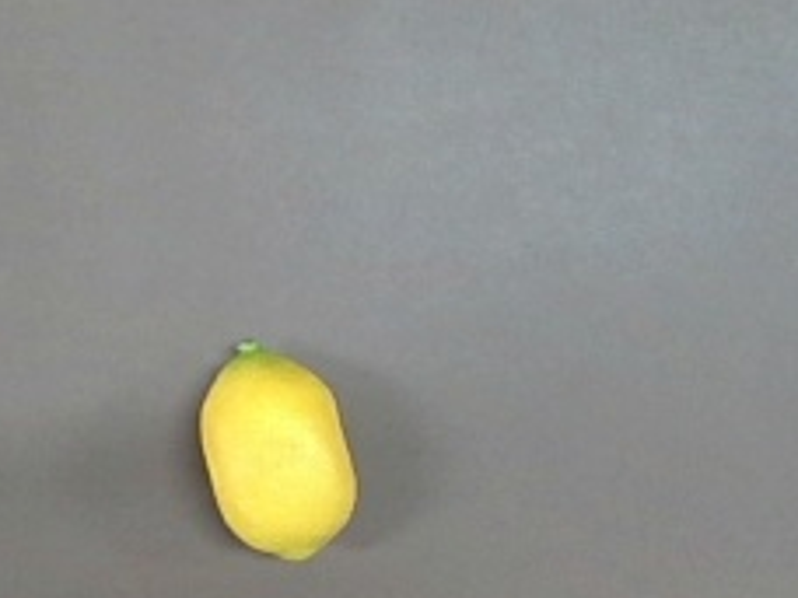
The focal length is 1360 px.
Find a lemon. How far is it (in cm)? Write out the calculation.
Pixel: (285, 487)
Edge pixels: (250, 345), (303, 559)
Apparent span = √((303 − 250)² + (559 − 345)²) = 220 px
Actual span ≈ 9.3 cm
Distance from the camera = focal length × actual span ÷ apparent span = 1360 × 9.3 ÷ 220 = 57.5 cm
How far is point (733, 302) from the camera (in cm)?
59.2
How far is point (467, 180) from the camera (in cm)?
58.4
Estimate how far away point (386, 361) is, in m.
0.598
